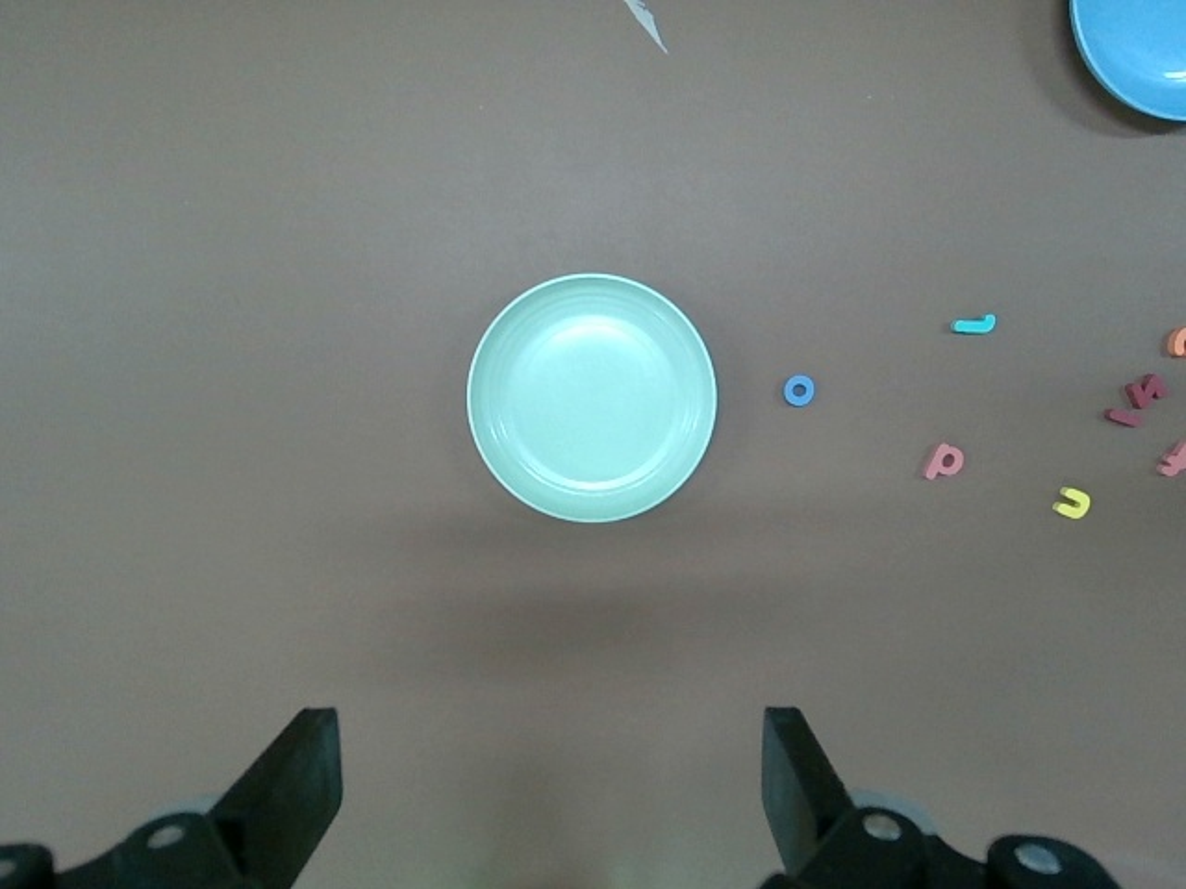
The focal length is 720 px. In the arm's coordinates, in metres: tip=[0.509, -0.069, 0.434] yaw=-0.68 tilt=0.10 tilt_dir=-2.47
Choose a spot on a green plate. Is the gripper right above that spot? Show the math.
Green plate: pixel (590, 397)
Where the gripper would land: (597, 431)
Gap right in the picture ≈ -0.005 m
Gap up in the picture ≈ 0.028 m
Picture right, in the arm's axes = (cos(yaw), sin(yaw)) = (cos(-0.68), sin(-0.68)) = (0.778, -0.629)
Picture up, in the arm's axes = (-sin(yaw), cos(yaw)) = (0.629, 0.778)
Move = gap right · picture right + gap up · picture up = -0.005 · (0.778, -0.629) + 0.028 · (0.629, 0.778) = (0.014, 0.025) m
Goal = tip + move = (0.509, -0.069) + (0.014, 0.025) = (0.523, -0.044) m
Distance to move = √(0.014² + 0.025²) = 0.029 m
Lined up (within 0.02 m)? 0.029 ≥ 0.02, so no
